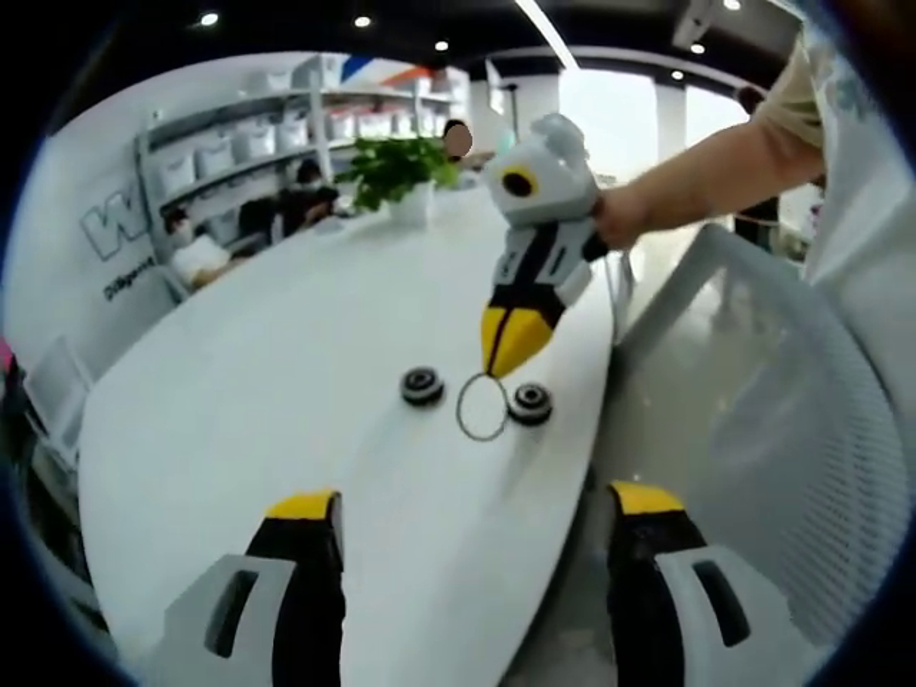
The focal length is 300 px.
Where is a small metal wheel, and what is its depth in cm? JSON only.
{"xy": [421, 385], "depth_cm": 28.5}
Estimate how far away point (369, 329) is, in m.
0.409
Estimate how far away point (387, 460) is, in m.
0.244
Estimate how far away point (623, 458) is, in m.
0.242
